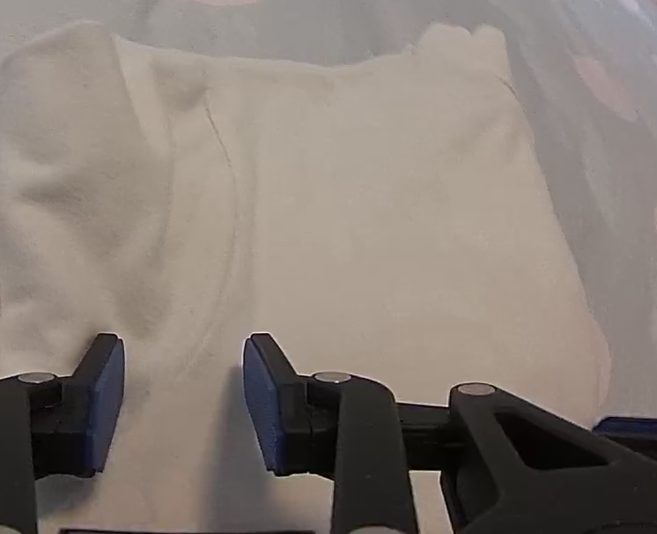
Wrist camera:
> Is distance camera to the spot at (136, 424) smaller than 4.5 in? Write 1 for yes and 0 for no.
0
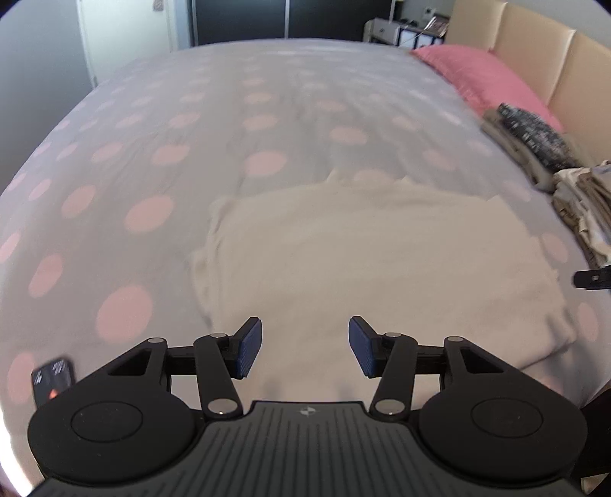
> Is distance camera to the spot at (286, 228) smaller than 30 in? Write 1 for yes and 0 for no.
1
